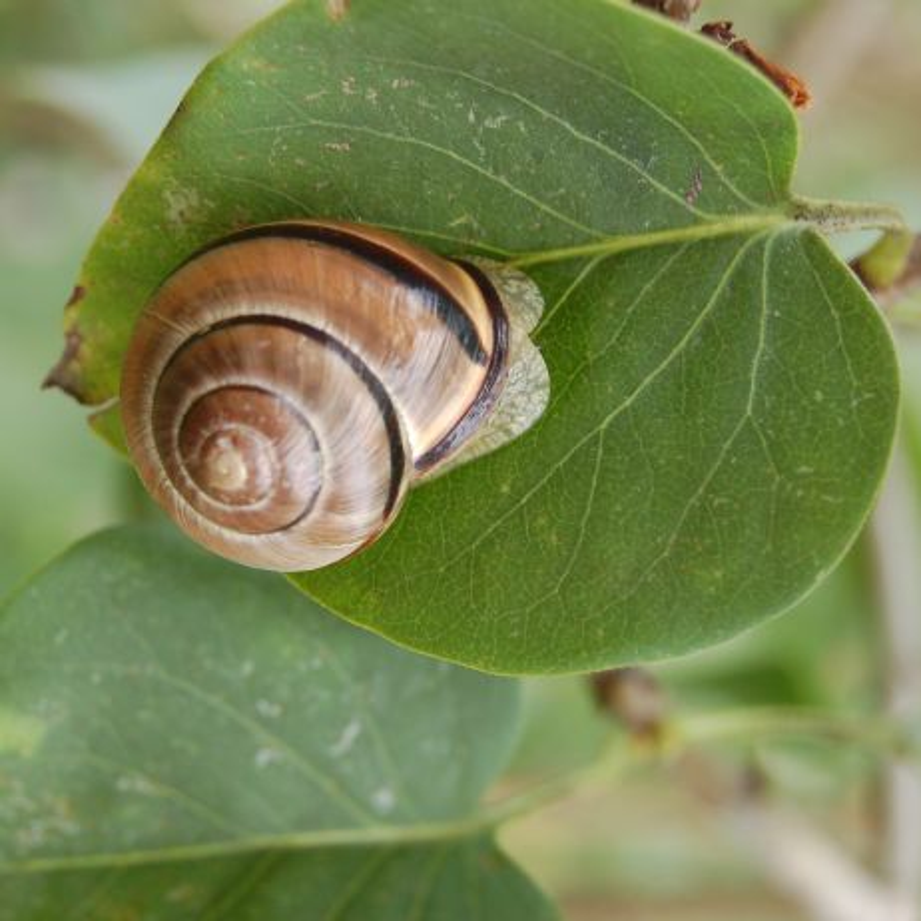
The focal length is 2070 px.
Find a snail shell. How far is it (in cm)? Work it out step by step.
Location: (321, 385)
Endpoints: (130, 445), (537, 317)
Size in pixels = √((537 − 130)² + (445 − 317)²) = 427 px
True size ≈ 2.3 cm
Distance from the camera = focal length × true size ÷ size in pixels = 2070 × 2.3 ÷ 427 = 11.1 cm
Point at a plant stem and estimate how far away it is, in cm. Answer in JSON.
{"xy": [848, 216], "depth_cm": 11.2}
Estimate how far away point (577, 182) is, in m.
0.112
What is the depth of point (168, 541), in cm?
13.1
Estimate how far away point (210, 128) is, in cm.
11.1
